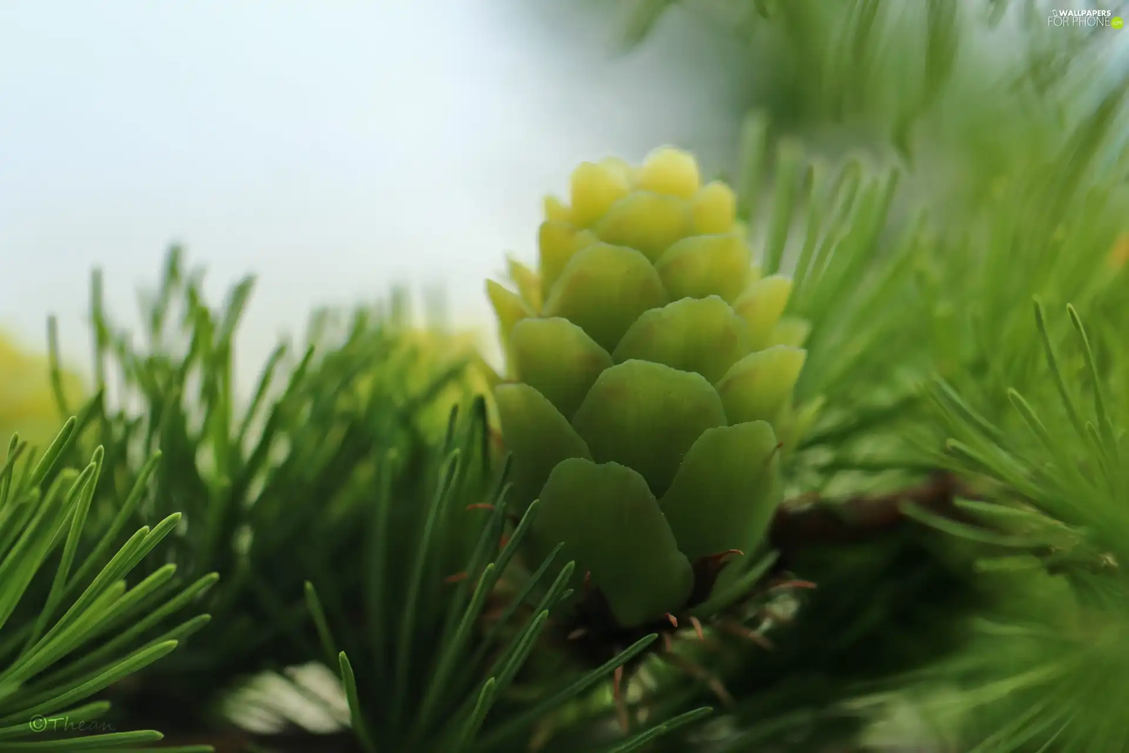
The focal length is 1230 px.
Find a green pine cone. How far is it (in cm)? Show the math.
Location: (646, 383)
Opposite edges: (649, 156), (649, 620)
Size in the image = 620 - 156 = 464 px
Physical size ~ 2.9 cm
Depth = focal length * physical size / size in the image = 1230 * 2.9 / 464 = 7.7 cm
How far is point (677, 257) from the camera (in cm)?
8.0
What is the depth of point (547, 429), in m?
0.08
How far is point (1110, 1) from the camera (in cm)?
8.5
